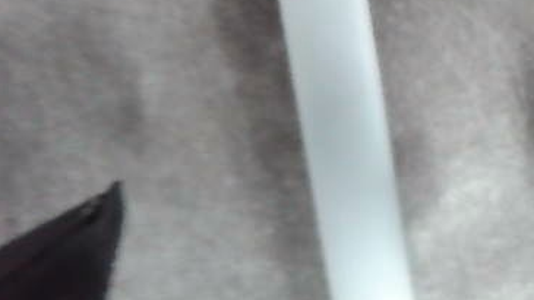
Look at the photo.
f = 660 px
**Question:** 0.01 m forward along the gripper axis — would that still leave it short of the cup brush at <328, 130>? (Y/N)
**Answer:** Y

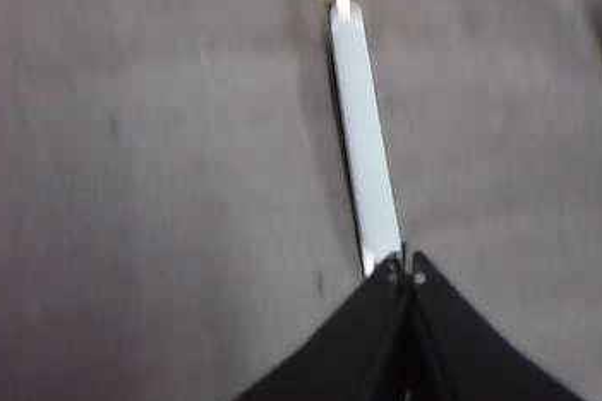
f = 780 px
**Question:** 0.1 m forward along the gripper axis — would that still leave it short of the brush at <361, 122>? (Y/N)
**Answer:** Y

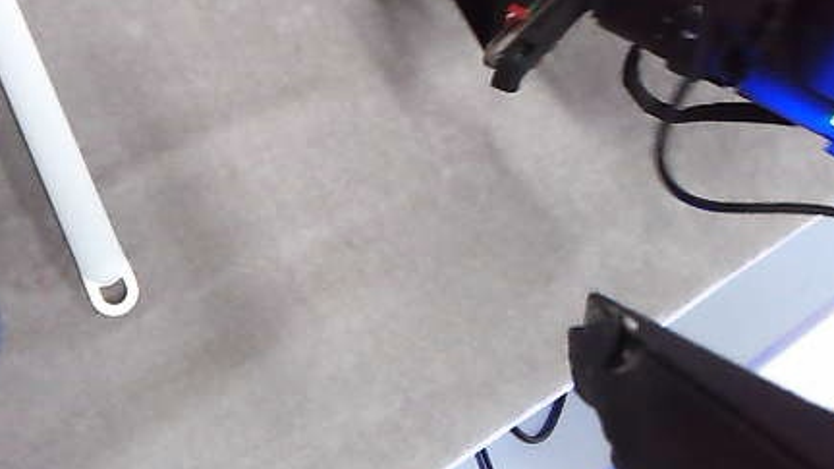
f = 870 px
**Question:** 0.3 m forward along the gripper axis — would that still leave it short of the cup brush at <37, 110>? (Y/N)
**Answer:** N

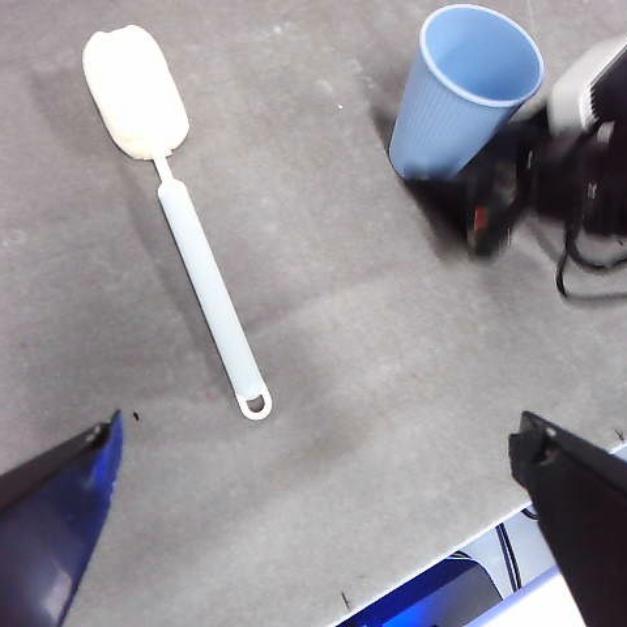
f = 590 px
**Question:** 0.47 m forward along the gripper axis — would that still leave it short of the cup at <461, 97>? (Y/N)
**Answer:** N

